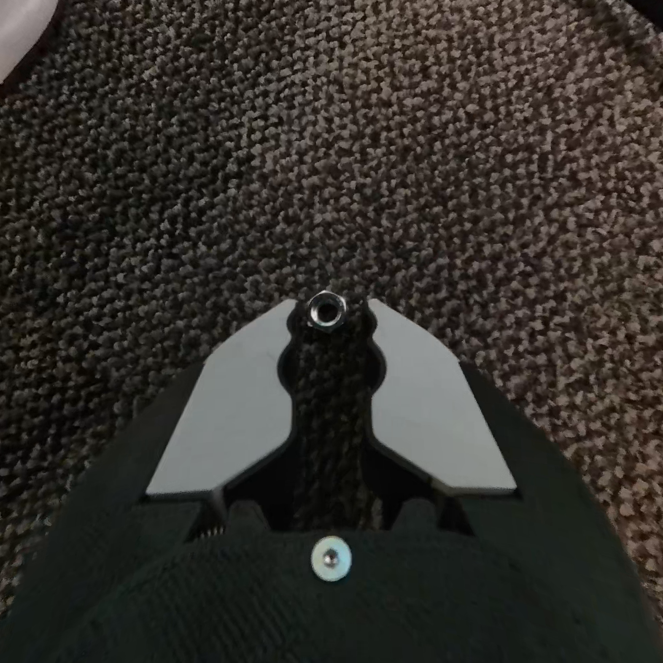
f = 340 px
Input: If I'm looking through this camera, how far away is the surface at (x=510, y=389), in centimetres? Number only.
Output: 13.6
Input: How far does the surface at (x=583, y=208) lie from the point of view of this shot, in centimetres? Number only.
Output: 14.2
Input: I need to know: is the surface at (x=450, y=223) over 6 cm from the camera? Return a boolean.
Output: True
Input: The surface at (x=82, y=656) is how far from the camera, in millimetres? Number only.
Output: 43
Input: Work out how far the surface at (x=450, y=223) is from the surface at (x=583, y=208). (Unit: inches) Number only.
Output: 2.2
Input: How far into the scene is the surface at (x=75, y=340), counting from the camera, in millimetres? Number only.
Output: 156
